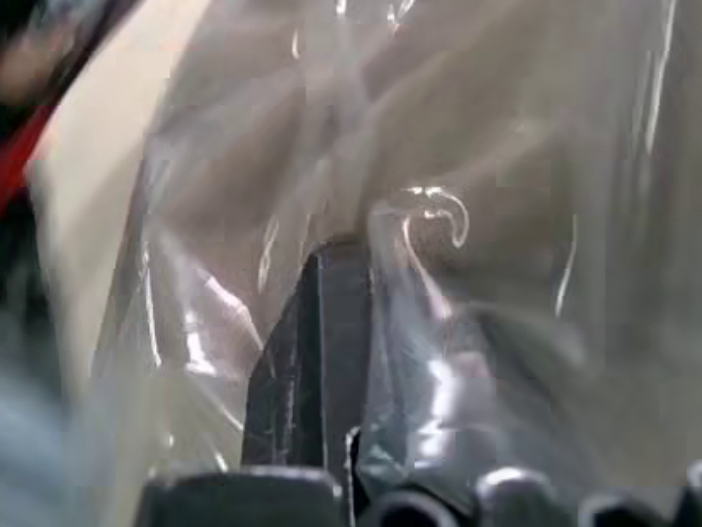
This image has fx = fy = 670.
depth at the point at (272, 519)	56 mm
the point at (444, 463) or the point at (502, 522) farther away	the point at (444, 463)
the point at (548, 519) distance from viewpoint	60 mm
the point at (701, 473) observed depth	62 mm
sensor-to-point at (696, 512) distance	60 mm
